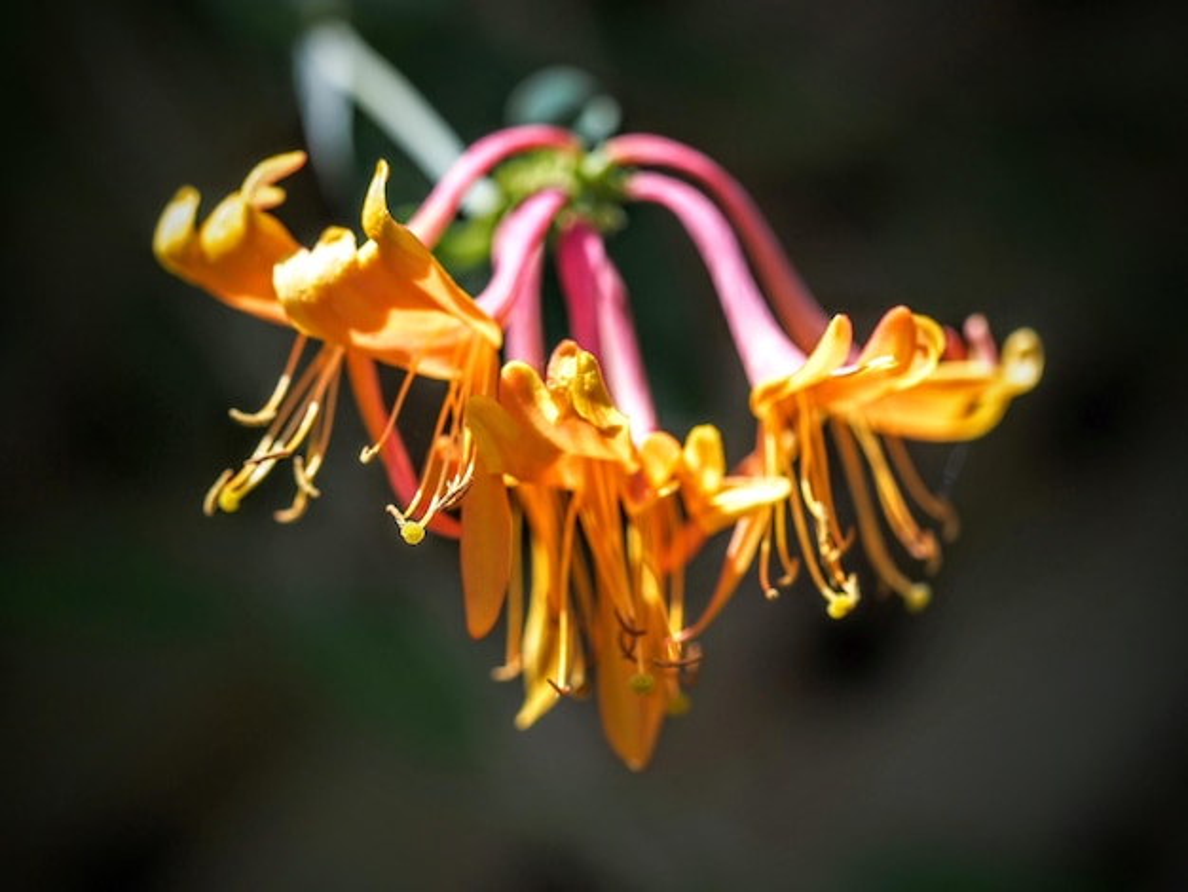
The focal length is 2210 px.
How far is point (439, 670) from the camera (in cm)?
21.5
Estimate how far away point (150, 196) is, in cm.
21.8
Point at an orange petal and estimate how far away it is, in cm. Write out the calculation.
Location: (484, 551)
Edges: (481, 462), (482, 636)
Size in pixels = √((482 - 481)² + (636 - 462)²) = 174 px
Physical size ≈ 1.1 cm
Depth = focal length × physical size / size in pixels = 2210 × 1.1 / 174 = 14.0 cm
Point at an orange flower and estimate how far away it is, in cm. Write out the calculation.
Location: (399, 333)
Edges: (376, 166), (464, 488)
Size in pixels = √((464 - 376)² + (488 - 166)²) = 334 px
Physical size ≈ 2.2 cm
Depth = focal length × physical size / size in pixels = 2210 × 2.2 / 334 = 14.6 cm
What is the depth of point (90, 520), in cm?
21.2
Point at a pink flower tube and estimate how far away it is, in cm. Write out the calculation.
Location: (742, 221)
Edges: (648, 133), (824, 329)
Size in pixels = √((824 - 648)² + (329 - 133)²) = 263 px
Physical size ≈ 2.0 cm
Depth = focal length × physical size / size in pixels = 2210 × 2.0 / 263 = 16.8 cm
